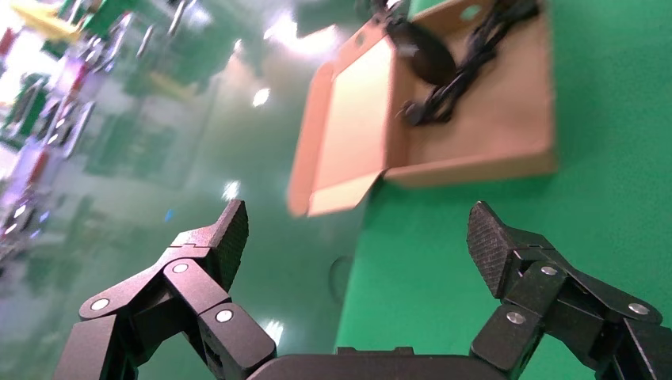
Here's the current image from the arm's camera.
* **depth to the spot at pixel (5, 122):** 325.7 cm
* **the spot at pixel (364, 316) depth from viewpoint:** 43.2 cm
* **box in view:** 1
